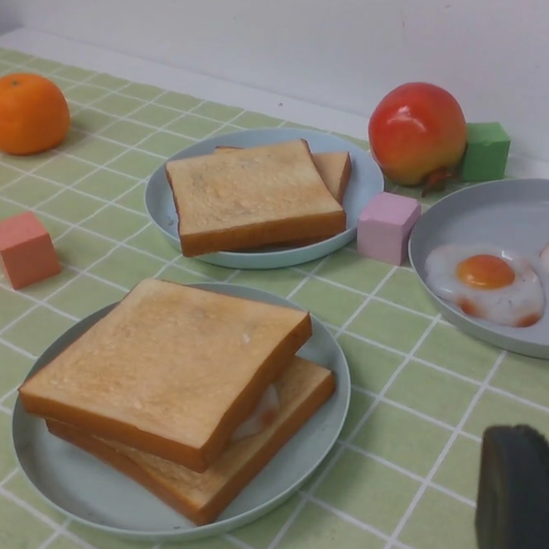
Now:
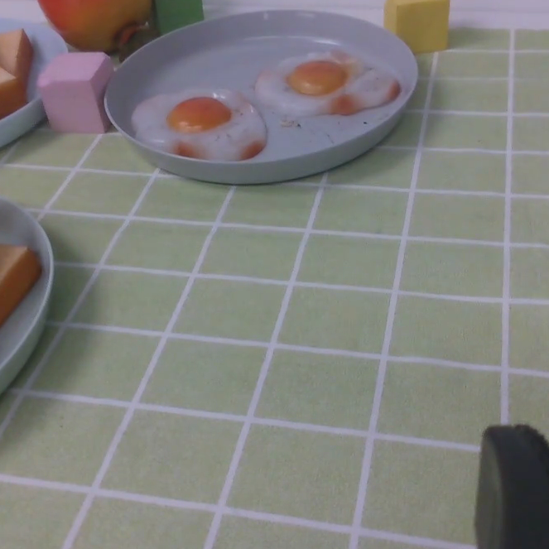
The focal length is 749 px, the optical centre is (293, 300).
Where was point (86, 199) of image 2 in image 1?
[376, 328]
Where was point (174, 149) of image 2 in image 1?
[458, 303]
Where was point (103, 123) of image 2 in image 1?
[401, 258]
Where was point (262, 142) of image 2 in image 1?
[538, 315]
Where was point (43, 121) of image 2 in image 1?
[351, 242]
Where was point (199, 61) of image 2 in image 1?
[493, 214]
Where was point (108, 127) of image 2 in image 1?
[403, 262]
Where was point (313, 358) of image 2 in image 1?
out of view
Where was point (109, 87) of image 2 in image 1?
[414, 229]
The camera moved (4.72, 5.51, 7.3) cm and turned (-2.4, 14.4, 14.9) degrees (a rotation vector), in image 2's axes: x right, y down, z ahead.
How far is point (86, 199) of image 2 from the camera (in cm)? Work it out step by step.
Same point in image 1: (376, 328)
Lens distortion: small
With the camera's turn undone = (376, 328) rotated by (2.4, -14.4, -14.9) degrees = (189, 299)
Parallax in x = 189 − 86 = 103 px
Pixels from centre = 189 − 293 = -104 px
Depth = (focal length × move right − pixels from centre × move ahead) ÷ parallax = (749 × 4.72 − (-104) × 7.3) ÷ 103 = (3535.28 − (-759.2)) ÷ 103 = 4294.48 ÷ 103 = 41.7 cm
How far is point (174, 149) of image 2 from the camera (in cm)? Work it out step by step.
Same point in image 1: (458, 303)
Lens distortion: small
With the camera's turn undone = (458, 303) rotated by (2.4, -14.4, -14.9) degrees = (261, 255)
Parallax in y = 255 − 149 = 106 px
Pixels from centre = 255 − 300 = -45 px
Depth = (focal length × move down − pixels from centre × move ahead) ÷ parallax = (749 × 5.51 − (-45) × 7.3) ÷ 106 = (4126.99 − (-328.5)) ÷ 106 = 4455.49 ÷ 106 = 42.0 cm
